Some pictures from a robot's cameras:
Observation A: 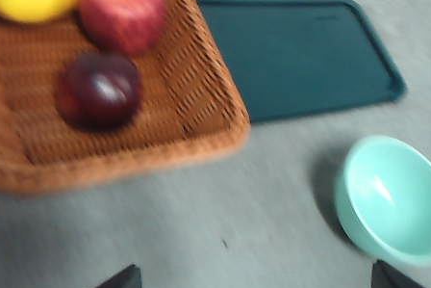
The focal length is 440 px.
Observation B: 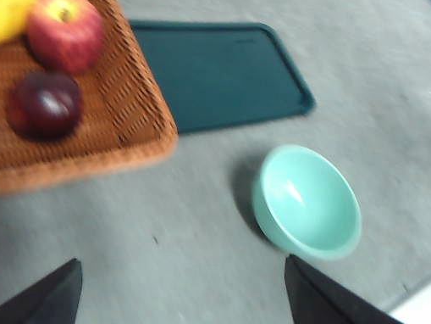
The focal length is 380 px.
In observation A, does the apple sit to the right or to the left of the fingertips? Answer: Left.
